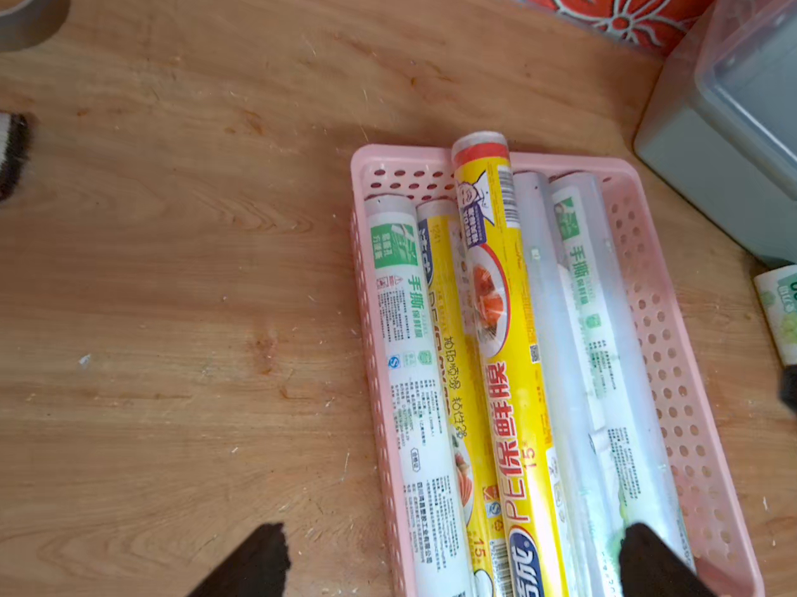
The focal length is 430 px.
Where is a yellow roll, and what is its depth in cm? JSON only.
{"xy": [517, 395], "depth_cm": 26.8}
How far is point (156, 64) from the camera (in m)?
0.34
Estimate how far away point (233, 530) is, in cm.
27.5
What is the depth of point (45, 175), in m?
0.29
